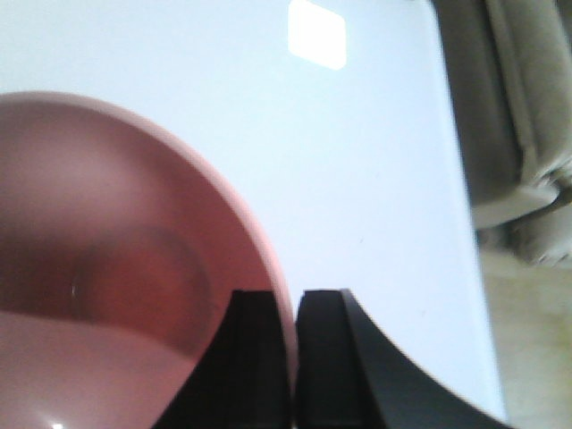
The distance from the camera to point (x=152, y=172) exceeds that to point (x=246, y=304) by 5.1 cm.
Measured from the camera, point (x=134, y=144) is 14.9 cm away.
A string stretched from point (x=397, y=317) to point (x=246, y=304) would measure 38.6 cm.
Measured from the camera, point (x=83, y=48) is 38.1 cm away.
